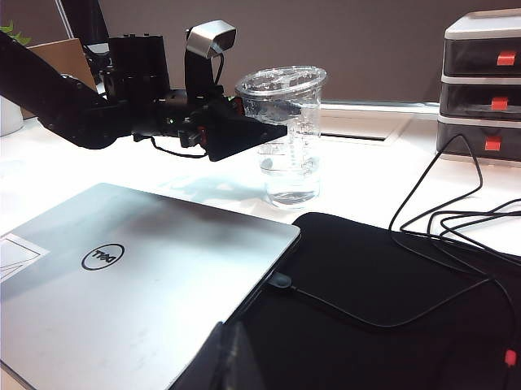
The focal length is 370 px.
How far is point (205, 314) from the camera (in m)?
0.279
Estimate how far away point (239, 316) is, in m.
0.283
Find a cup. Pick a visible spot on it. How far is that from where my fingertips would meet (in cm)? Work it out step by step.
Where the fingertips would meet: at (230, 337), depth ≈ 9.6 cm
Cup: at (289, 138), depth ≈ 38.7 cm
Forward = object depth − fingertip depth = 38.7 − 9.6 = 29.1 cm
Right of the fingertips ≈ 3.4 cm
Down from the fingertips ≈ -9.5 cm
Straight-line distance = √(forward² + right² + down²) = √(29.1² + 3.4² + (-9.5)²) = 30.8 cm
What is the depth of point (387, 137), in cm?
57.2
